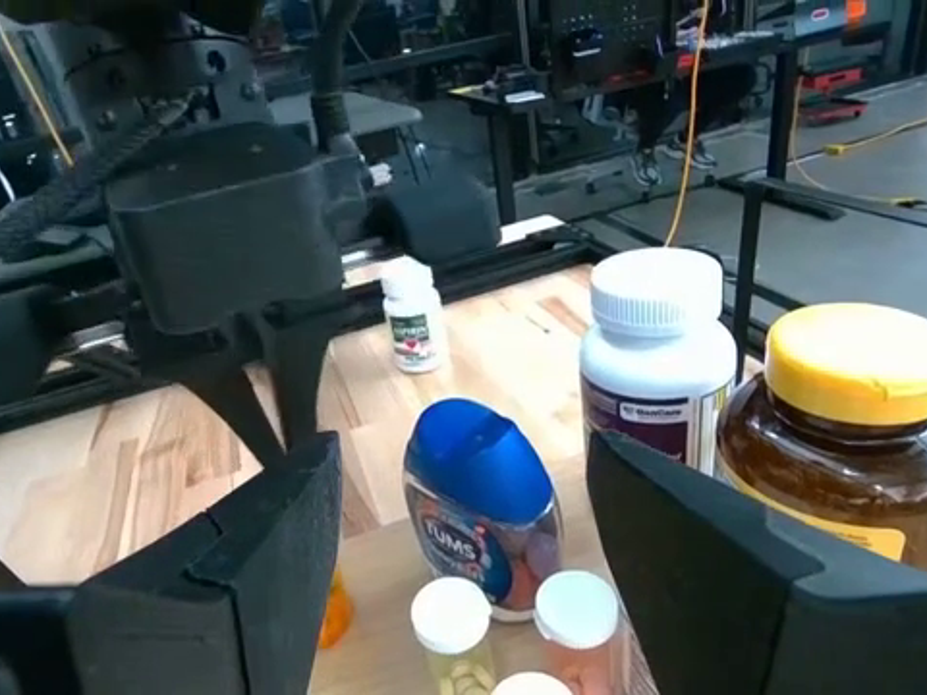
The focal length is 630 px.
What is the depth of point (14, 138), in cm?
308.7
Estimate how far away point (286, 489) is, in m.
0.081
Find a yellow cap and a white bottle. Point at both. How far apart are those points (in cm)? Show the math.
Yellow cap: pixel (862, 361), depth ≈ 16.7 cm
White bottle: pixel (659, 367), depth ≈ 24.2 cm
Gap in the image plane ≈ 2.6 cm
Depth gap = 24.2 − 16.7 = 7.5 cm
Total distance = √(gap in the image plane² + depth gap²) = √(2.6² + 7.5²) = 7.9 cm
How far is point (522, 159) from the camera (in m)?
3.490
